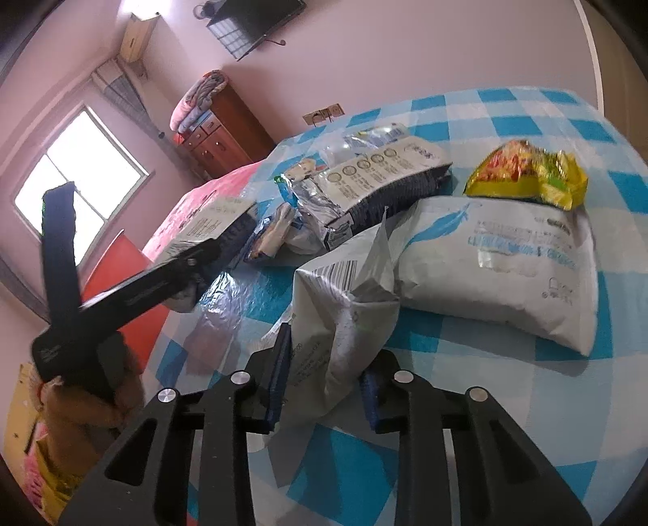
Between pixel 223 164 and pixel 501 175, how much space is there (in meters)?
2.48

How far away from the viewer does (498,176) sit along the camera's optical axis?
0.14m

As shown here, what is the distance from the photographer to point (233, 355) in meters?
0.19

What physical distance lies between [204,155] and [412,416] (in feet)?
8.85

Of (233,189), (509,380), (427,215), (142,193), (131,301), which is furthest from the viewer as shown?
(142,193)

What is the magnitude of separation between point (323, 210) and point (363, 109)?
60.70 inches

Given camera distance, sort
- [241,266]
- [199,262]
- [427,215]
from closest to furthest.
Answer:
[427,215] → [199,262] → [241,266]

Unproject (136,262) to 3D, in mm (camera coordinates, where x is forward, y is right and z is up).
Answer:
(285, -275, 7)

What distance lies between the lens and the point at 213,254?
0.19 meters

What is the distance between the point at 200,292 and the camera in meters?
0.18

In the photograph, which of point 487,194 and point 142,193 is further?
point 142,193

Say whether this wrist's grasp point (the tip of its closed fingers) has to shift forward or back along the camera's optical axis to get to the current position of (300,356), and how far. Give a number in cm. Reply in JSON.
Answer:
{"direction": "back", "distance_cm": 2.6}

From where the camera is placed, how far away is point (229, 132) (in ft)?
5.52

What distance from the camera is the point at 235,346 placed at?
19.8 centimetres

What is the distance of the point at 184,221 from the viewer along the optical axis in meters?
1.03

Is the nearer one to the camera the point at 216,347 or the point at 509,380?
the point at 509,380

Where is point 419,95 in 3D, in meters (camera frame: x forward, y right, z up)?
(1.076, 0.518, 0.960)

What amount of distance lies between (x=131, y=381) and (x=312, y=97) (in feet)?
5.94

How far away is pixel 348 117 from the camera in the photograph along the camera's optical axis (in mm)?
400

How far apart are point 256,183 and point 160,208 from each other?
2.61 meters

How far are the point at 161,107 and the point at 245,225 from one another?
3068 mm

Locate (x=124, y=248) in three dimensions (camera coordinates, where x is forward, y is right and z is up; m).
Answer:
(0.271, -0.289, 0.028)

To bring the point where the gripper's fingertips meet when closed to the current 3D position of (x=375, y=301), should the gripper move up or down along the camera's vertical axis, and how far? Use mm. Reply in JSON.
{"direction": "up", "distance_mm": 25}

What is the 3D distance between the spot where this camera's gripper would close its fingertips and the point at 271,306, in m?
0.09

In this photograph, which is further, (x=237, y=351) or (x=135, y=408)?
(x=237, y=351)

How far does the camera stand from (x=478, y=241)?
119 mm

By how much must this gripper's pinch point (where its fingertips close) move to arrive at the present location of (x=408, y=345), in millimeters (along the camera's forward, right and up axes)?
(2, 45, -8)
